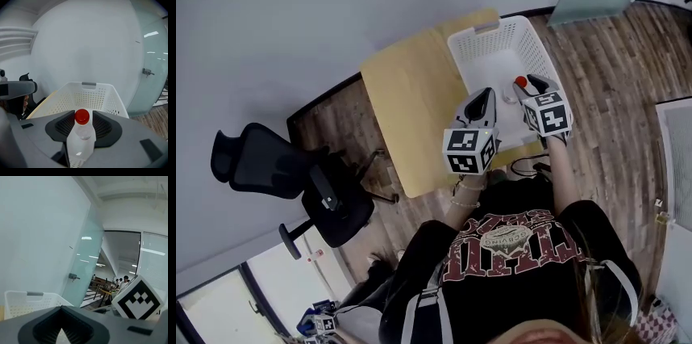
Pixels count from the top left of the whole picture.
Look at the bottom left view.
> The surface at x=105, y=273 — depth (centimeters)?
455.1 centimeters
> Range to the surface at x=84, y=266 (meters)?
1.385 meters
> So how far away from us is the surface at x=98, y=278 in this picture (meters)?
4.660 meters
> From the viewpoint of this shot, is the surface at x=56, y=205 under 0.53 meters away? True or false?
false
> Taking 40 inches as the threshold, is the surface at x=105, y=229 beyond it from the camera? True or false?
true
